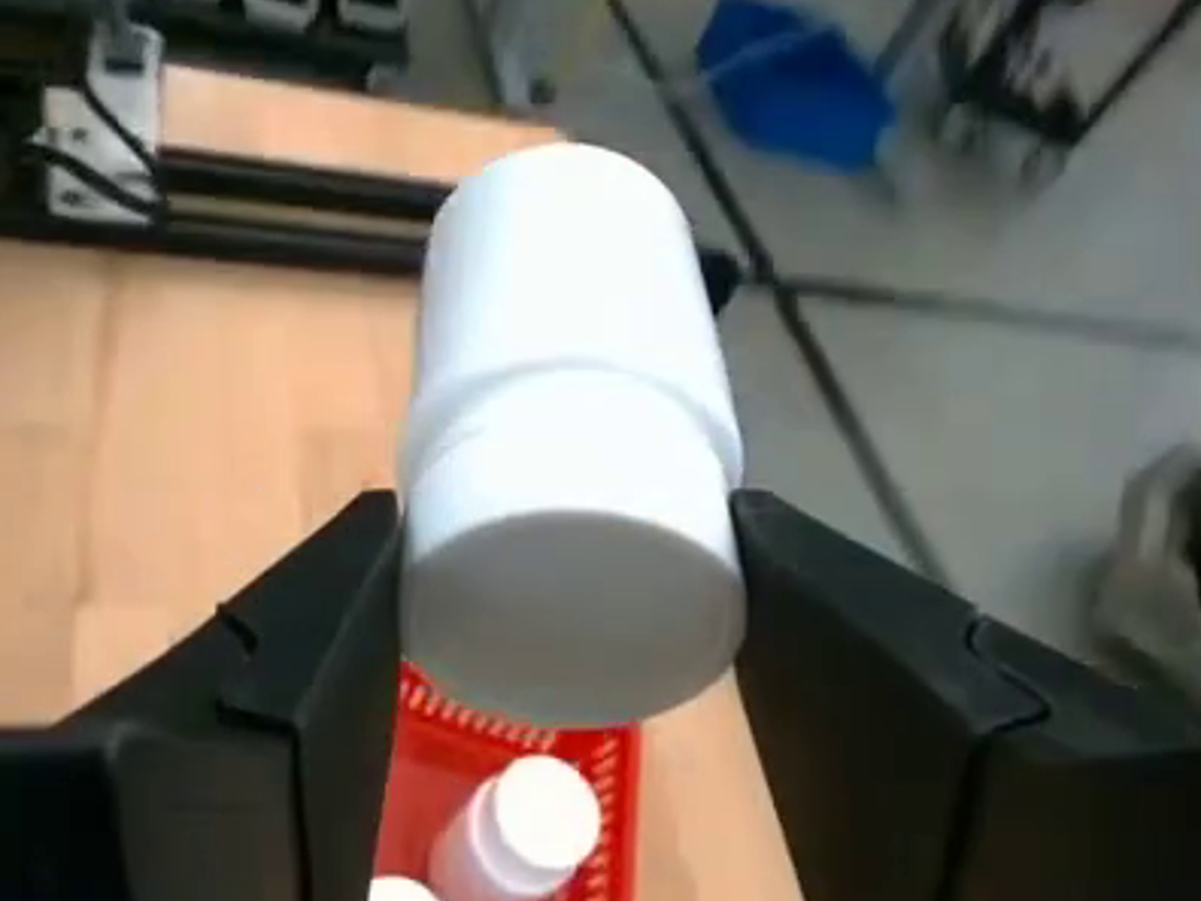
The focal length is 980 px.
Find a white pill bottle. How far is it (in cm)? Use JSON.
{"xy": [568, 468], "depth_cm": 9.2}
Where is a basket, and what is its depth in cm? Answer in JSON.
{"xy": [453, 747], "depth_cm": 39.1}
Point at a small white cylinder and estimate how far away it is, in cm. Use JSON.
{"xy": [514, 844], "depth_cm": 30.1}
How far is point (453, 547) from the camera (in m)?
0.091
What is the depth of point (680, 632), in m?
0.096
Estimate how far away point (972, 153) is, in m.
3.195
